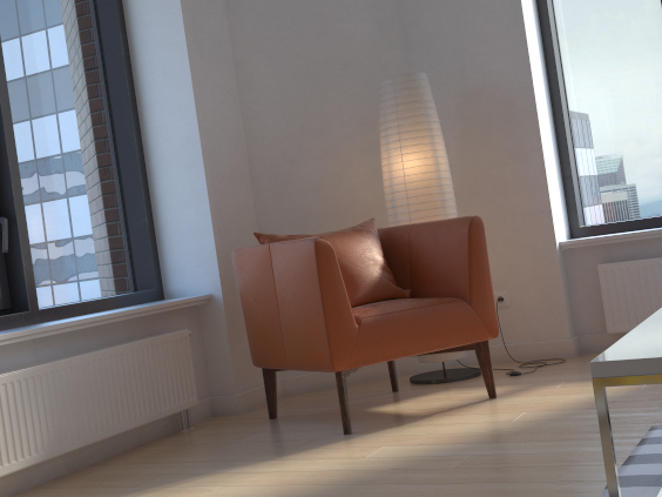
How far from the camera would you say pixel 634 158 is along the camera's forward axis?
5.79 metres

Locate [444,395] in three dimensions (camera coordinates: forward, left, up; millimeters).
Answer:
(4841, -515, -672)

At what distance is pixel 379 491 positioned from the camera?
317cm

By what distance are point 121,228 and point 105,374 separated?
113 centimetres

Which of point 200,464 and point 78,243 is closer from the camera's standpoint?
point 200,464

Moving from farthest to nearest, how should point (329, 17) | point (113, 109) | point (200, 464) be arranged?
point (329, 17), point (113, 109), point (200, 464)

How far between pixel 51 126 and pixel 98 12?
2.54 ft

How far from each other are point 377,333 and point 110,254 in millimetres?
1543

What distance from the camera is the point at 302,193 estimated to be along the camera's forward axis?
556 centimetres

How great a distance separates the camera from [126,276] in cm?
514

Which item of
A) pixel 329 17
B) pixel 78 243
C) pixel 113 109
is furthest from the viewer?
pixel 329 17

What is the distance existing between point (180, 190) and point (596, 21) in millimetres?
2485

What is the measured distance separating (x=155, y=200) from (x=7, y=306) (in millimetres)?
1131

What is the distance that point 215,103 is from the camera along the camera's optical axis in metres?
5.23

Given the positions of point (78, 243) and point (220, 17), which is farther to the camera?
point (220, 17)

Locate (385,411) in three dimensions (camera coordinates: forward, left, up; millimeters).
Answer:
(4595, -235, -714)

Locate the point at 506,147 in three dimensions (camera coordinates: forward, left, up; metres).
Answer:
(5.60, -0.92, 0.53)

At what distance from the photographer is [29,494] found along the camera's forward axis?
3.77m

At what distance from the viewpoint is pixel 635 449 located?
3.28m

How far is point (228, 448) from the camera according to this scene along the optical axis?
4.20 m

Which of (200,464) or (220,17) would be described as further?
(220,17)

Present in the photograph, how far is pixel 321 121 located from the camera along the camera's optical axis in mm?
5607

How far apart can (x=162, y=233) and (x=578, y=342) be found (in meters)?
2.25
